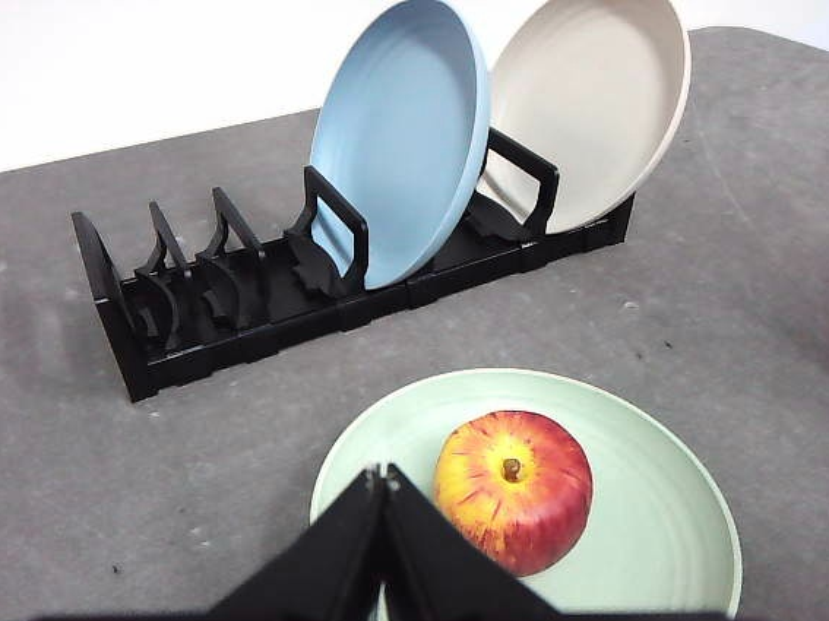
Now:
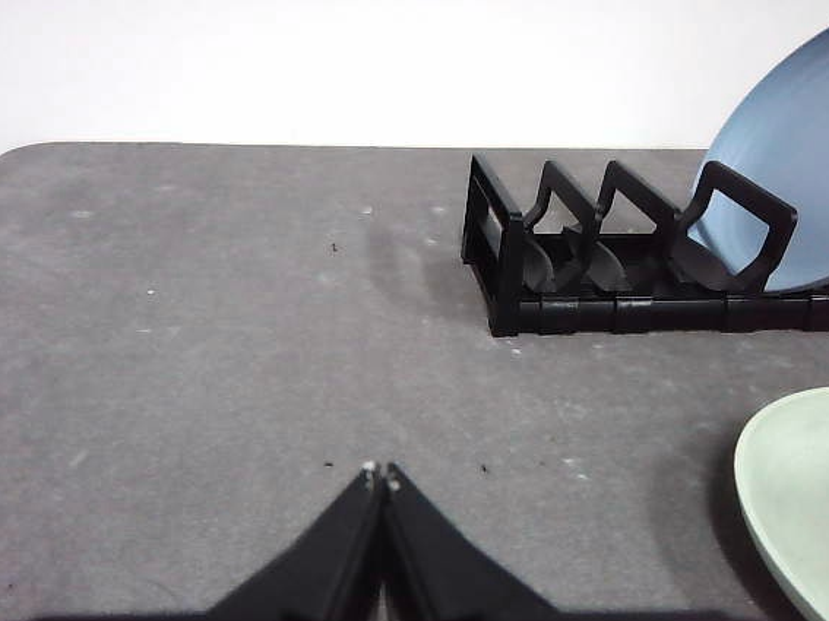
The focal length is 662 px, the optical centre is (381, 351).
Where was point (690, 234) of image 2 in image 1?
[314, 232]
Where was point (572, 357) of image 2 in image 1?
[207, 404]
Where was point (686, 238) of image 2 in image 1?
[308, 240]
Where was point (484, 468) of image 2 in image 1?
[115, 569]
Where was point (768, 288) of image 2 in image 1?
[369, 286]
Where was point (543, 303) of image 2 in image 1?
[170, 358]
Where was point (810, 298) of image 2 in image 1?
[406, 283]
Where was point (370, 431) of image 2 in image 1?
[0, 567]
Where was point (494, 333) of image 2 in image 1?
[134, 398]
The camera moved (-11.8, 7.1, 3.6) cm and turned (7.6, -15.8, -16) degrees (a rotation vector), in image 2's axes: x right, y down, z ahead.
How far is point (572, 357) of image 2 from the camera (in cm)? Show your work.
Same point in image 1: (207, 404)
Lens distortion: small
With the camera's turn undone = (207, 404) rotated by (-7.6, 15.8, 16) degrees = (370, 465)
Shift in x = 370 − 572 = -202 px
Pixels from centre = 370 − 381 = -11 px
Depth = (focal length × move right − pixels from centre × move ahead) ÷ shift = (662 × (-11.8) − (-11) × 3.6) ÷ (-202) = (-7811.6 − (-39.6)) ÷ (-202) = -7772 ÷ (-202) = 38.5 cm
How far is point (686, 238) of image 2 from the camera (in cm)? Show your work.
Same point in image 1: (308, 240)
Lens distortion: small
With the camera's turn undone = (308, 240) rotated by (-7.6, 15.8, 16) degrees = (511, 337)
Shift in x = 511 − 686 = -175 px
Pixels from centre = 511 − 381 = 130 px
Depth = (focal length × move right − pixels from centre × move ahead) ÷ shift = (662 × (-11.8) − 130 × 3.6) ÷ (-175) = (-7811.6 − 468) ÷ (-175) = -8279.6 ÷ (-175) = 47.3 cm
